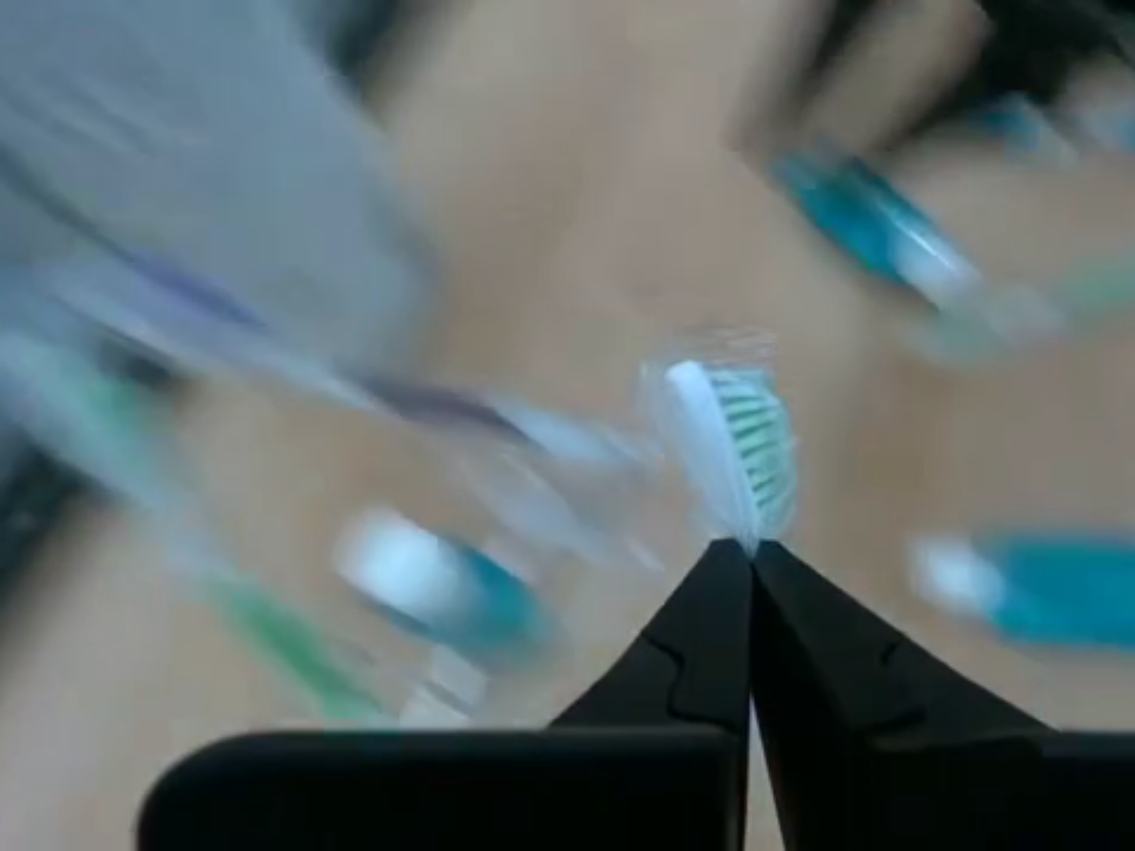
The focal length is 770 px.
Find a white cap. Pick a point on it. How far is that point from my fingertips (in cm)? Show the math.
Where the fingertips would meet: at (741, 567), depth ≈ 11.0 cm
White cap: at (956, 577), depth ≈ 27.0 cm
Ahead = object depth - fingertip depth = 27.0 - 11.0 = 16.0 cm
Right of the fingertips ≈ 9.1 cm
Down from the fingertips ≈ 3.2 cm
Total distance = sqrt(ahead^2 + right^2 + down^2) = sqrt(16.0^2 + 9.1^2 + 3.2^2) = 18.7 cm
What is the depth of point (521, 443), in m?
0.329
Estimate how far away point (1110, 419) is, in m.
0.296
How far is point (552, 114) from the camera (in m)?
0.424
